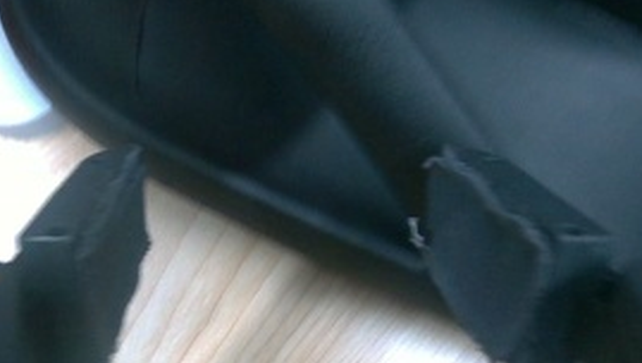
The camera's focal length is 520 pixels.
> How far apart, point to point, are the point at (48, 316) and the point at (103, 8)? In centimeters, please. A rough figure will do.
roughly 13 centimeters
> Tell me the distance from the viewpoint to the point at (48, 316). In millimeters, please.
roughly 69 millimeters
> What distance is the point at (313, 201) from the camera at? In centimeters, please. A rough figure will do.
roughly 15 centimeters
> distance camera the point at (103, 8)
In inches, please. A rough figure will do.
roughly 7 inches
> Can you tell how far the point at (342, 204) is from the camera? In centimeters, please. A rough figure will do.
roughly 15 centimeters
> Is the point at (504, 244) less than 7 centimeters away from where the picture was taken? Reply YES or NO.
NO
